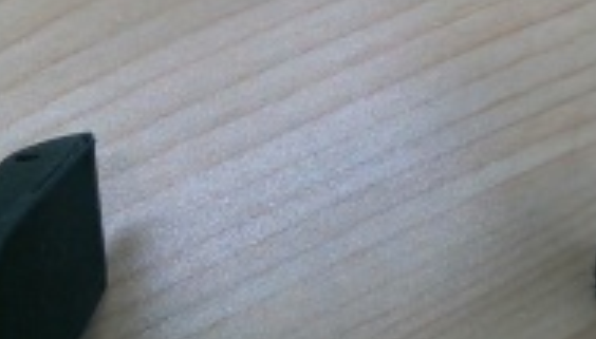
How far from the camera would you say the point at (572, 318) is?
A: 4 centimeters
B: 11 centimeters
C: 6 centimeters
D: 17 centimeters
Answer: B
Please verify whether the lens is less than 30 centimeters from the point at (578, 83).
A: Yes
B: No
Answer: A
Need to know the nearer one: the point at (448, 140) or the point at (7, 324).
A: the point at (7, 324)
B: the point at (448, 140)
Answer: A
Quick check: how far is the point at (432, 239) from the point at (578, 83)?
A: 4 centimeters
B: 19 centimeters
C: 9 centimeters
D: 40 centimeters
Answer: A
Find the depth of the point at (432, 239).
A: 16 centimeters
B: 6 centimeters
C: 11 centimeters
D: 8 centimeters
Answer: C
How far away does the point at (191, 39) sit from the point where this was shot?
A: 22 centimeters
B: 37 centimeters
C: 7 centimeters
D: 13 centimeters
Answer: D
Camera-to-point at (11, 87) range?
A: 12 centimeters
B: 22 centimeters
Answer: A
